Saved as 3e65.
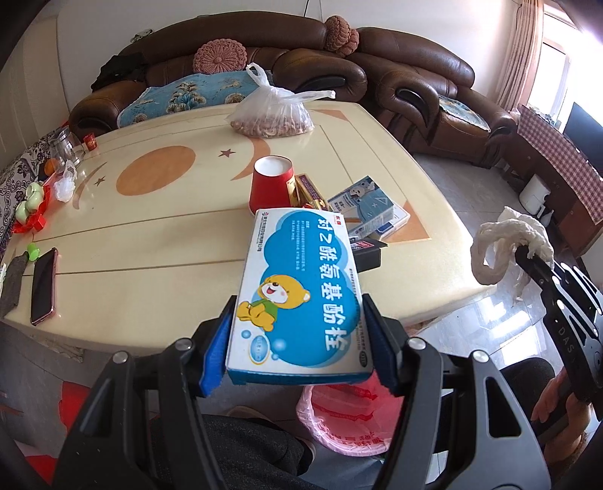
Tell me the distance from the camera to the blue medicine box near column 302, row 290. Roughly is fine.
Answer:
11 centimetres.
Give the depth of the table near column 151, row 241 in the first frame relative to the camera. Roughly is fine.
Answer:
32 centimetres.
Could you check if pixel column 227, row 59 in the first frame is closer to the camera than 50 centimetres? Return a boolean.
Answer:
False
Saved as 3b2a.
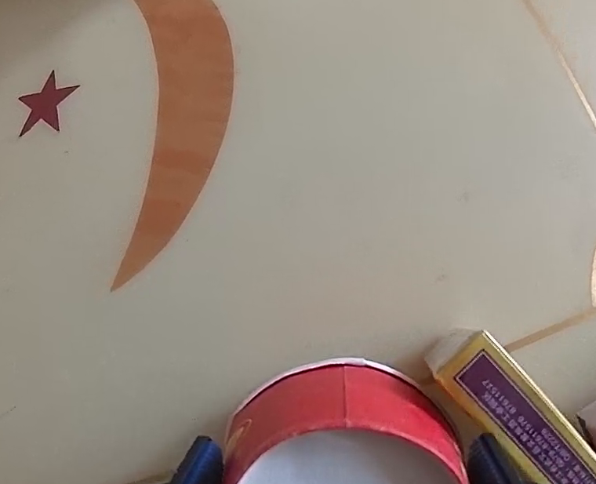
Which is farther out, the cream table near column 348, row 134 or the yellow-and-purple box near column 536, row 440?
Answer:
The cream table.
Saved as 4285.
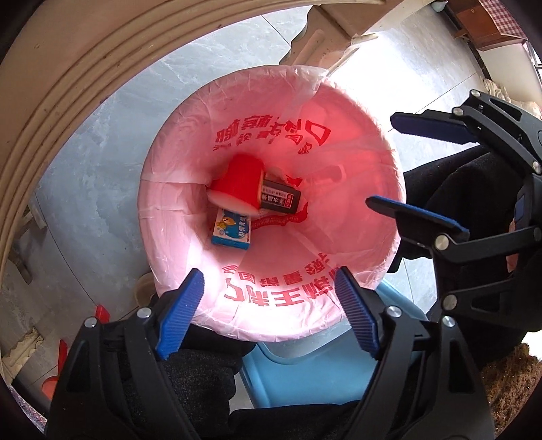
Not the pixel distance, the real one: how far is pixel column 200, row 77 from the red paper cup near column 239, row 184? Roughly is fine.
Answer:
29 centimetres.
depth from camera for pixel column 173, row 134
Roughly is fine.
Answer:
14 centimetres.
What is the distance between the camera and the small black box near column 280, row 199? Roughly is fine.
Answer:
39 centimetres.
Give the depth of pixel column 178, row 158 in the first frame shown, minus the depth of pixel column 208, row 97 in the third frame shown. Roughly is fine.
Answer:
32 centimetres.
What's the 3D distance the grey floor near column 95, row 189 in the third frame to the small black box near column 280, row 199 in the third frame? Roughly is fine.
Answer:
42 centimetres.
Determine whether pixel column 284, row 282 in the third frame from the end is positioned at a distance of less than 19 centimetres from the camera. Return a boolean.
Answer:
True
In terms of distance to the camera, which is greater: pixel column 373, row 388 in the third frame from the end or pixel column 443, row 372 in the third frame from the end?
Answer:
Pixel column 373, row 388 in the third frame from the end.
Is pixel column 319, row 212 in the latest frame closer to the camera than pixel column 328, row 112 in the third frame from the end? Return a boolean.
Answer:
True
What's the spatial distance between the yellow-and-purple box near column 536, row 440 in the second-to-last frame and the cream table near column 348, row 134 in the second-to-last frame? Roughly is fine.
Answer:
14 centimetres.
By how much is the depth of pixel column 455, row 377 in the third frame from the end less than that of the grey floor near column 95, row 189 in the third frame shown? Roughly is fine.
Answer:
28 centimetres.
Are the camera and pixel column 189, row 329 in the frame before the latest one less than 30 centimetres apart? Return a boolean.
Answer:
True
